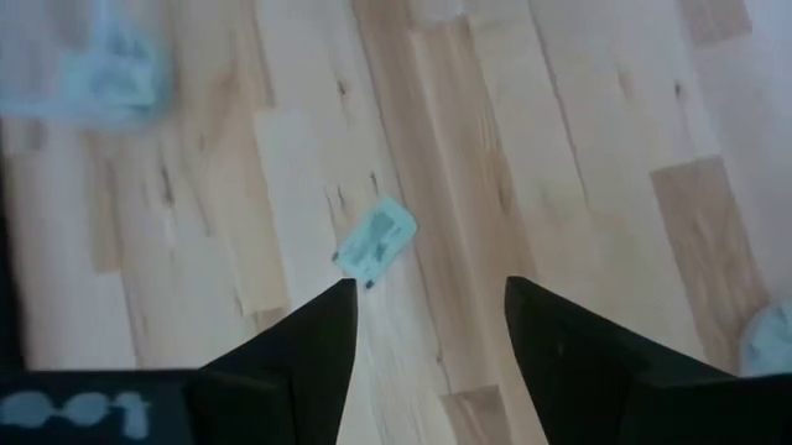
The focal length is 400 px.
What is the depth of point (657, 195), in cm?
26.1
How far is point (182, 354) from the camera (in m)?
0.30
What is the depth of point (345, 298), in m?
0.09
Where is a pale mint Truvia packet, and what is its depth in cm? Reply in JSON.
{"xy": [373, 246], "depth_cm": 28.2}
